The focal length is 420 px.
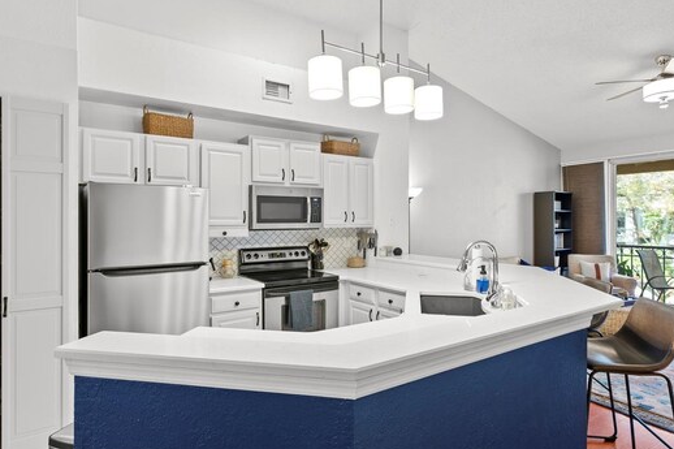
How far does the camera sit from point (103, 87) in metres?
3.02

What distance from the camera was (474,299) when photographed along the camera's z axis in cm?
249

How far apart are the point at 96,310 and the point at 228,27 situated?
8.24 feet

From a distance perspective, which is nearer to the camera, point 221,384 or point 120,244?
point 221,384

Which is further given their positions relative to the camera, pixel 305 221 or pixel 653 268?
pixel 653 268

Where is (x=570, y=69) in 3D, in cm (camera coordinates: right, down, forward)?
(270, -179, 474)

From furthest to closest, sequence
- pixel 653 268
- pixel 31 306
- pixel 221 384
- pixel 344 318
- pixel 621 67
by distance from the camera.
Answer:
pixel 653 268 > pixel 621 67 > pixel 344 318 > pixel 31 306 > pixel 221 384

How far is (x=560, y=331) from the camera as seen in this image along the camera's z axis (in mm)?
1577

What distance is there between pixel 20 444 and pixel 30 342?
55cm

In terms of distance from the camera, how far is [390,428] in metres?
1.10

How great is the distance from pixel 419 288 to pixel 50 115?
2.49 metres

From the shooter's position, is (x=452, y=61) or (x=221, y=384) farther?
(x=452, y=61)

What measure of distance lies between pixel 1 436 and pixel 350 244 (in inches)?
122

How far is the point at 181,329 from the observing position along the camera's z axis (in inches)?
116

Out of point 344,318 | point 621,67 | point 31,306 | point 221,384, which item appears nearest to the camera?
point 221,384

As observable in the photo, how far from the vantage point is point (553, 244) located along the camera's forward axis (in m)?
6.49

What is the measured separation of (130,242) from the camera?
2.75 meters

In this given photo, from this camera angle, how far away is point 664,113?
17.3 feet

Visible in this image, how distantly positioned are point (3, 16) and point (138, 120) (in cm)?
111

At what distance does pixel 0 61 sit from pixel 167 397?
2477mm

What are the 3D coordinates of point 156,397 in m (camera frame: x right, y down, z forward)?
(-0.46, 0.44, 1.09)

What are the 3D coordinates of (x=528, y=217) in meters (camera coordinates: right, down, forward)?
(3.14, -0.11, 6.78)

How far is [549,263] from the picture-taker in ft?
21.6
